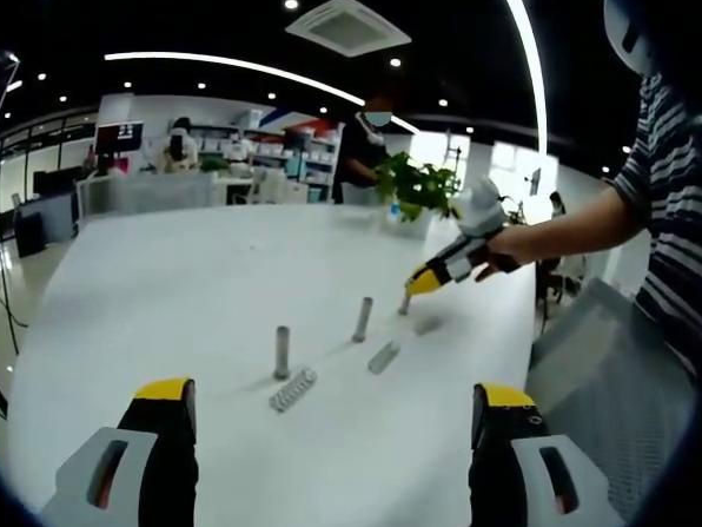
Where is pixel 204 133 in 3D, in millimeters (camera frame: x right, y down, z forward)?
(-2799, -2539, 3750)

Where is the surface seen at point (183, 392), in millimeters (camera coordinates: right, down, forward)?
(-67, 51, 74)

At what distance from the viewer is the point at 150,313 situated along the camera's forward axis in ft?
0.829

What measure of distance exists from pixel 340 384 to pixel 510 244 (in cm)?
28.5

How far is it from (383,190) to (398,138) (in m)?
4.899

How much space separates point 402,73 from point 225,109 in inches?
133.48

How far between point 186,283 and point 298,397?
282mm

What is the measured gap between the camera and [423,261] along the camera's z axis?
673 millimetres

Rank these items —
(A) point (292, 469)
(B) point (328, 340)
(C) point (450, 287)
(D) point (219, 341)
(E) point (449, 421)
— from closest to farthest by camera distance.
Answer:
(A) point (292, 469) < (E) point (449, 421) < (D) point (219, 341) < (B) point (328, 340) < (C) point (450, 287)

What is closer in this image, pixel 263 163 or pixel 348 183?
pixel 348 183

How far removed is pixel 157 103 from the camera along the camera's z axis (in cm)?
287.5

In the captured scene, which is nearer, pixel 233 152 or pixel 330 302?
pixel 330 302

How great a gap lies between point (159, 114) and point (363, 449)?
545.2cm

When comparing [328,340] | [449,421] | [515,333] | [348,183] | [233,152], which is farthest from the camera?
[233,152]

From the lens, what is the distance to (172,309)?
0.275 meters

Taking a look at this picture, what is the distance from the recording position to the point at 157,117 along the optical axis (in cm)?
300.0

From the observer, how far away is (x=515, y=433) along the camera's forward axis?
0.055 meters

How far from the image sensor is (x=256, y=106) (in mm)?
4152

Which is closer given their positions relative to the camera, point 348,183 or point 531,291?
point 531,291

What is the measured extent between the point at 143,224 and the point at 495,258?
3.185 feet

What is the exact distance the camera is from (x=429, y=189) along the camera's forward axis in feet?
2.845

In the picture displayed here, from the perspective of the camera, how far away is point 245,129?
13.779 ft

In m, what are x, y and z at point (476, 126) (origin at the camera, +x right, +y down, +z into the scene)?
(2.496, -2.695, 3.944)
